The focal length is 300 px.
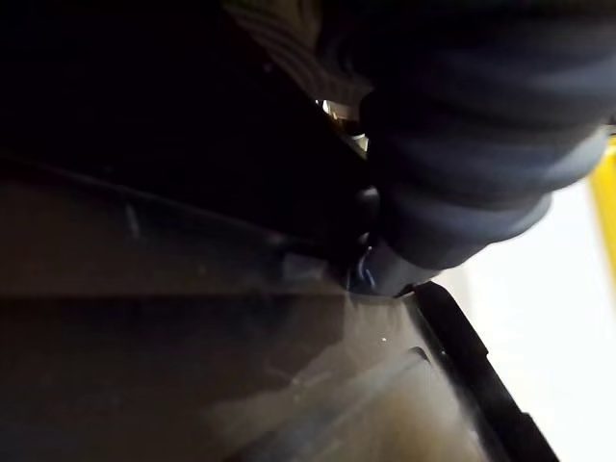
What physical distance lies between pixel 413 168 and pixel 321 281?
0.049 m

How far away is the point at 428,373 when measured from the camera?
0.498 ft

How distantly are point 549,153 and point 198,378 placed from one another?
3.43 inches

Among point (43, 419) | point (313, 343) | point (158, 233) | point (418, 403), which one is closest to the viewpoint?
point (43, 419)

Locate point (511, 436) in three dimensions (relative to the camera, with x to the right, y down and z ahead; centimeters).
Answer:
(10.6, 10.1, 16.2)

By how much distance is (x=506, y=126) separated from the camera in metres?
0.061

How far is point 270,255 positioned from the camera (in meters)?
0.093

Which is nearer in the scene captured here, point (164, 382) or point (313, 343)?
point (164, 382)

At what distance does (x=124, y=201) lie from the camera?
6.3cm

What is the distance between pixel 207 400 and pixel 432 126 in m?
0.077

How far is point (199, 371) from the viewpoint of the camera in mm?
62

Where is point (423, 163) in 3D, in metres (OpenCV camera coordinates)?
(0.027, -0.021, 0.075)

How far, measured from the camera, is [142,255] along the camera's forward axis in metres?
0.062

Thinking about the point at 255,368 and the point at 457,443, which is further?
the point at 457,443

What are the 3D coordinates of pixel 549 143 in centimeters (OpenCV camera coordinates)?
(4.9, -2.2, 6.3)

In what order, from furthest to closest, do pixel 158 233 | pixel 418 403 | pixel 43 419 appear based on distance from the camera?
pixel 418 403, pixel 158 233, pixel 43 419

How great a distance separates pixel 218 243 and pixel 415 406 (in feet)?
0.348

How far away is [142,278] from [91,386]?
2.0 centimetres

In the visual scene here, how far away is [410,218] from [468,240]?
0.017 meters

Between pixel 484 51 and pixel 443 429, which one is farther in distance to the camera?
pixel 443 429

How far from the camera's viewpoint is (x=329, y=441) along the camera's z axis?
8.2 cm

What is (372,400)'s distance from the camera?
10.5 cm

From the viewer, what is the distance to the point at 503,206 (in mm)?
76
